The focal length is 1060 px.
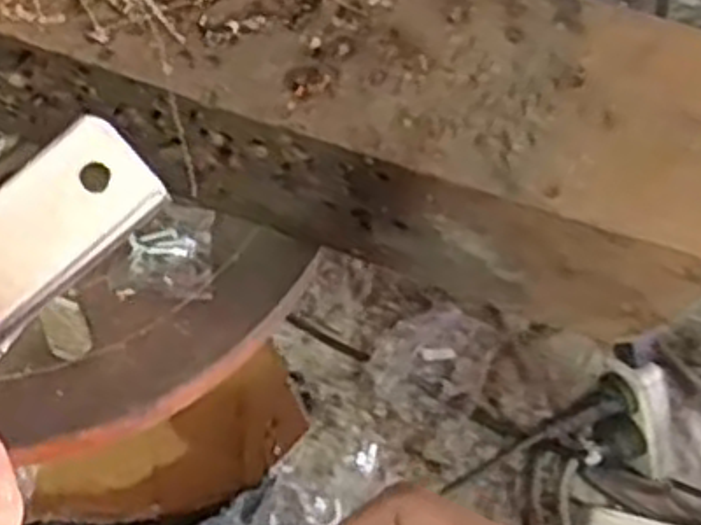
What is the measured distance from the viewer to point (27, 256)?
0.20 m

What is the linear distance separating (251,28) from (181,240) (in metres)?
0.09

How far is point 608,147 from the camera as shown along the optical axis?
0.35 metres

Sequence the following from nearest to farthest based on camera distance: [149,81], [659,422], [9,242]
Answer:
[9,242], [149,81], [659,422]

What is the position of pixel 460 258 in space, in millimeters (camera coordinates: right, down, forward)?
(35, -2, 381)

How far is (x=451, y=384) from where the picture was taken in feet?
3.11

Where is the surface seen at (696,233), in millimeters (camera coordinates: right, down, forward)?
(97, -10, 340)

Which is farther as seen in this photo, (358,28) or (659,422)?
(659,422)

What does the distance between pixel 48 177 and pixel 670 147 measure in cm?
21.6

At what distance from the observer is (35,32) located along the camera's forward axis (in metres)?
0.33

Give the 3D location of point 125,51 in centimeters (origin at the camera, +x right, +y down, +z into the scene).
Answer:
(-7.2, -6.8, 33.4)

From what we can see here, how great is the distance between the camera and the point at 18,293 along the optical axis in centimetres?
20.0

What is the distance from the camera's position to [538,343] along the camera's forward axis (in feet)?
3.28

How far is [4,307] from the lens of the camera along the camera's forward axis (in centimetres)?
20.0

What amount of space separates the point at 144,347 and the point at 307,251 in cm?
7.1

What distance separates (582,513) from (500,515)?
0.205 feet

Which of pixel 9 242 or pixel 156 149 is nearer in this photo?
pixel 9 242

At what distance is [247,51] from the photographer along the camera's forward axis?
0.34 meters

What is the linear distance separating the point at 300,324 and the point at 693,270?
644 mm

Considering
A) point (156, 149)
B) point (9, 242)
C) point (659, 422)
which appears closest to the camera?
point (9, 242)

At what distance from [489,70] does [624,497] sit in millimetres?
666

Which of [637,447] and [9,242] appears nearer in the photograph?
[9,242]

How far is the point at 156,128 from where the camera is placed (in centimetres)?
36.1
